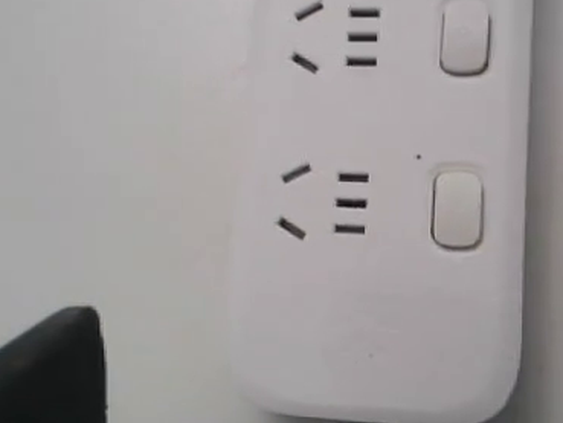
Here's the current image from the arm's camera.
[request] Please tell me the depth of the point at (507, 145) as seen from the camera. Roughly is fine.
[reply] 17 cm or so.
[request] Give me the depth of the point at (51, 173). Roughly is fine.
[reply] 23 cm from the camera.
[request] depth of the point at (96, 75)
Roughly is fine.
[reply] Its depth is about 23 cm.
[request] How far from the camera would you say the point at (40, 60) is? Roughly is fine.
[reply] Depth: 24 cm.
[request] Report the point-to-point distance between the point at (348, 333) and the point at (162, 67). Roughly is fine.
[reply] I'd say 10 cm.
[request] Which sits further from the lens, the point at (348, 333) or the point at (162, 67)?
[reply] The point at (162, 67) is the farther one.
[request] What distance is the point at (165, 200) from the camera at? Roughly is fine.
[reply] It's roughly 22 cm from the lens.
